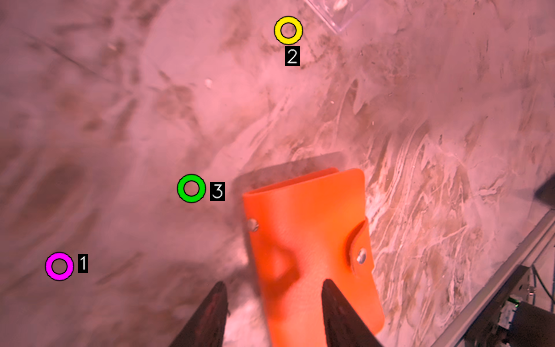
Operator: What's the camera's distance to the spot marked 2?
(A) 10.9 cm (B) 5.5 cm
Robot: A
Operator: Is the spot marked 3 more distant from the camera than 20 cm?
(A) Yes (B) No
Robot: B
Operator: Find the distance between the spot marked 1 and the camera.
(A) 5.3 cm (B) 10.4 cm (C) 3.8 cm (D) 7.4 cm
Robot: D
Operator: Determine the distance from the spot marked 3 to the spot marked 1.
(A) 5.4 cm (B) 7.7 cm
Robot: A
